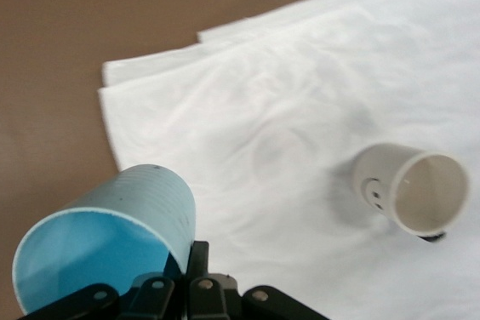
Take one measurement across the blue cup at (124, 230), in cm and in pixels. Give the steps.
Actual size ~ 8.6 cm
Endpoints: (12, 270), (194, 207)
Apparent size = sqrt((194 - 12)**2 + (270 - 207)**2) = 193 px
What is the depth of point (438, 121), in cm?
43.1
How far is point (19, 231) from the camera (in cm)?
39.2
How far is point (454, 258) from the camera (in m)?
0.453
